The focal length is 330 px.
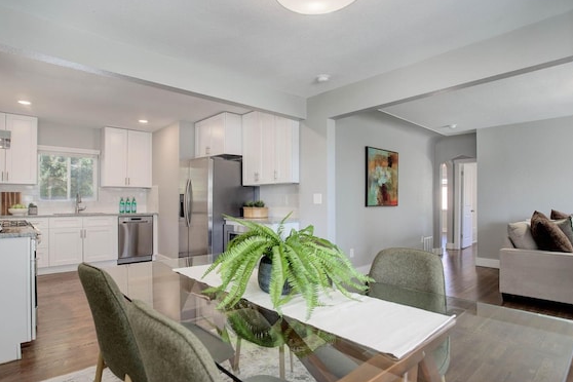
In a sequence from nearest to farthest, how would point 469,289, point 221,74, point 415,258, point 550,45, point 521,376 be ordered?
point 521,376, point 415,258, point 550,45, point 221,74, point 469,289

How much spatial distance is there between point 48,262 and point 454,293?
5554 millimetres

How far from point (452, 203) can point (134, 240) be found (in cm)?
640

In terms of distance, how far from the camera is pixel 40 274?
189 inches

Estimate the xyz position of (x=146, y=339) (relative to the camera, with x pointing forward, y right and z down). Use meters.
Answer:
(0.75, -0.32, 0.34)

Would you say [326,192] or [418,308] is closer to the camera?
[418,308]

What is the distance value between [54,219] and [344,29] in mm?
4821

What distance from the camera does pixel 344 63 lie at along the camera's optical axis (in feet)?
9.60

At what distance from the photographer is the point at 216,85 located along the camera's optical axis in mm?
3103

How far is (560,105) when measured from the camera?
4.30 m

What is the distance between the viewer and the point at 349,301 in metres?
1.41

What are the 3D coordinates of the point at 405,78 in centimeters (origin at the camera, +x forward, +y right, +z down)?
(299, 109, -103)

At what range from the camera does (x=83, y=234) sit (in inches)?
200

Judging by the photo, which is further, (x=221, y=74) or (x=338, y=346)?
(x=221, y=74)

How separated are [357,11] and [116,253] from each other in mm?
5113

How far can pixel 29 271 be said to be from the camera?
2.44 m

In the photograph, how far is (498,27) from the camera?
7.66 feet

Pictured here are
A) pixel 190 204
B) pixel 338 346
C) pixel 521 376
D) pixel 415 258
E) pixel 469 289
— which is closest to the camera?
pixel 338 346

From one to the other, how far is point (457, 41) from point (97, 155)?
5.81 m

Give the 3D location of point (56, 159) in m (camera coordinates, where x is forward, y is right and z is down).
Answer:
(5.58, -3.85, -0.52)

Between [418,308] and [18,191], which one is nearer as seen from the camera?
[418,308]

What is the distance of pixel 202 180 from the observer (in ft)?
15.2

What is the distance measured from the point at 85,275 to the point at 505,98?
15.4ft
